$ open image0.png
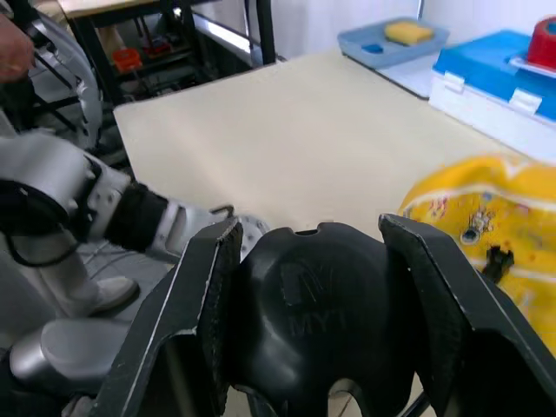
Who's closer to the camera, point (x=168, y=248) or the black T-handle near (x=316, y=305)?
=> The black T-handle near (x=316, y=305)
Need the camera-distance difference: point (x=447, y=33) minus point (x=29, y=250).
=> Approximately 18.5 inches
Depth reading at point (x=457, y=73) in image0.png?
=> Approximately 22.4 inches
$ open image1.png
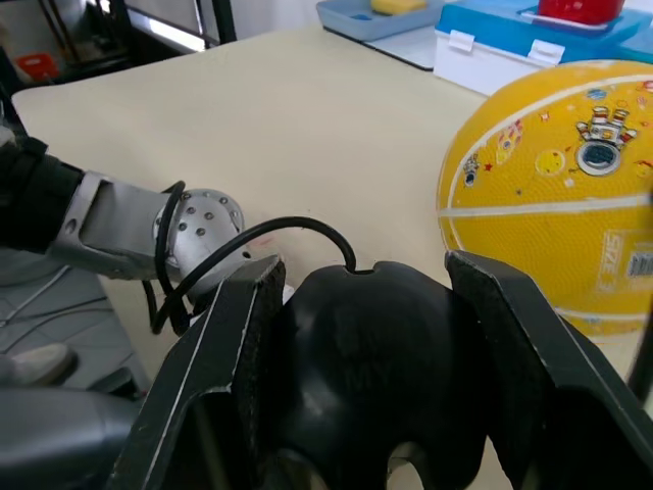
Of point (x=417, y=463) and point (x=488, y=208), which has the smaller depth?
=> Point (x=417, y=463)
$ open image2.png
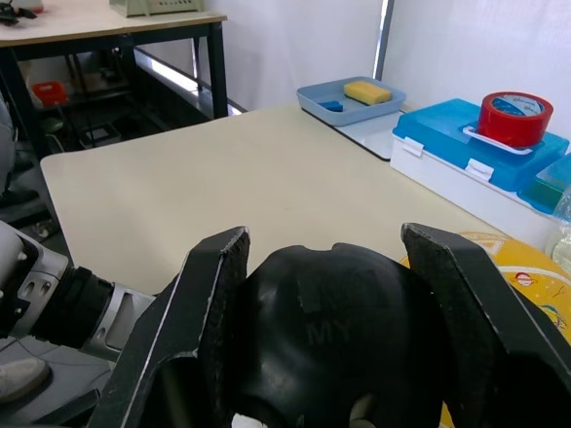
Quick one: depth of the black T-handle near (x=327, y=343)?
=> Approximately 2.6 inches
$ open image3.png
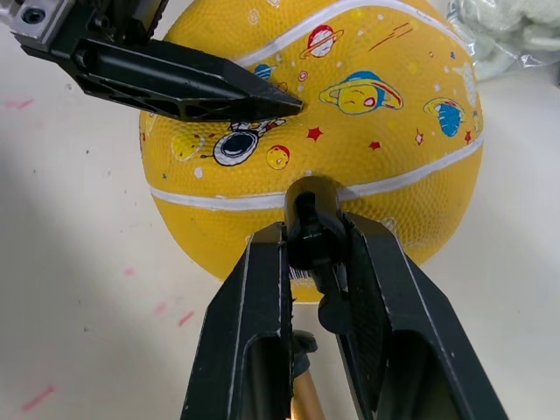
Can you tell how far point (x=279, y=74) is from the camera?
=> Approximately 5.1 inches
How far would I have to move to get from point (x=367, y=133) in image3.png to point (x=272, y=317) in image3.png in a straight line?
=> Approximately 3.0 inches
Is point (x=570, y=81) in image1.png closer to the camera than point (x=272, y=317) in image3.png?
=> No
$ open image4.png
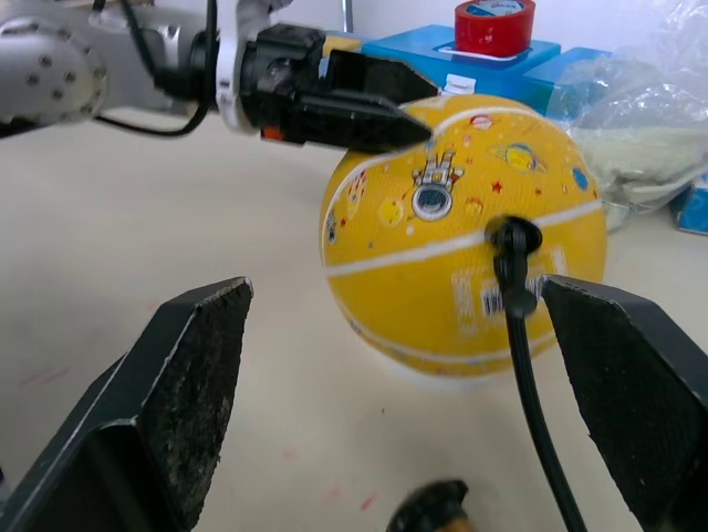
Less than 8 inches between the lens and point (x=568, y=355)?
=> Yes
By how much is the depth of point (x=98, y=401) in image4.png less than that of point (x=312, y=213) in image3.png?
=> 1.5 inches
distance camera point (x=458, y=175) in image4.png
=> Approximately 8.5 inches
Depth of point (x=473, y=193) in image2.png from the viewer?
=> Approximately 23.2 inches
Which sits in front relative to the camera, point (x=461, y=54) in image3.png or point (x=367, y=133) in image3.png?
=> Point (x=367, y=133) in image3.png
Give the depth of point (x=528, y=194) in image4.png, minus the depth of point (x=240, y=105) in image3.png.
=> 3.9 inches
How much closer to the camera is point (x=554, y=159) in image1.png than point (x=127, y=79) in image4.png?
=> 1.4 inches
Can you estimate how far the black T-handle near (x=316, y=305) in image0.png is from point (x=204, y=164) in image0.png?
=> Approximately 20.6 inches
